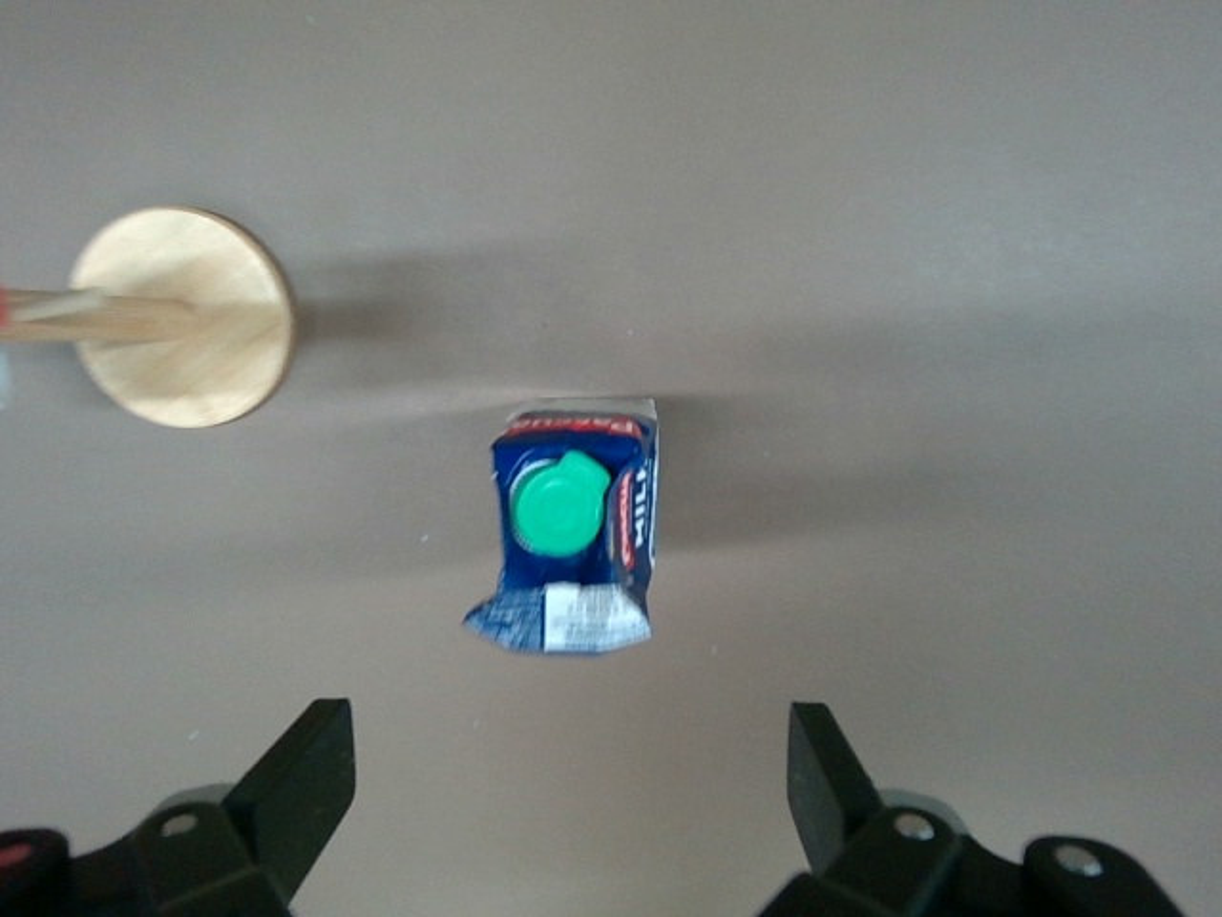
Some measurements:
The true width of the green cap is 31 millimetres.
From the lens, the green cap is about 251 millimetres away.
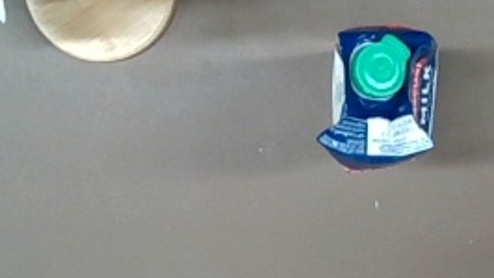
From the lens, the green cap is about 404 millimetres away.
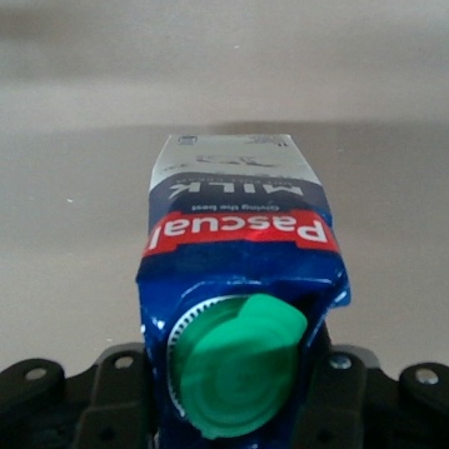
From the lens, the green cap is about 114 millimetres away.
